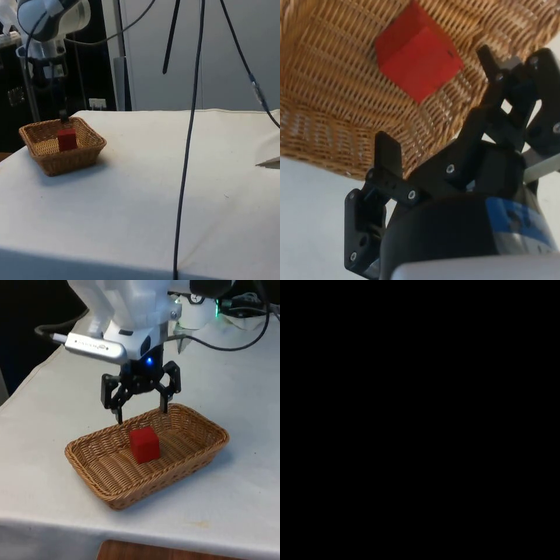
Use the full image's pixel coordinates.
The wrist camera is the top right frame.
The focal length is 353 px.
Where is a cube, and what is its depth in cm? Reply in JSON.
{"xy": [418, 53], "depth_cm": 26.5}
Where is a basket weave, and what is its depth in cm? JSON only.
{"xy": [303, 98], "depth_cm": 35.1}
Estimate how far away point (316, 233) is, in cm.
53.1
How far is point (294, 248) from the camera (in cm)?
55.4
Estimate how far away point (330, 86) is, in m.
0.34
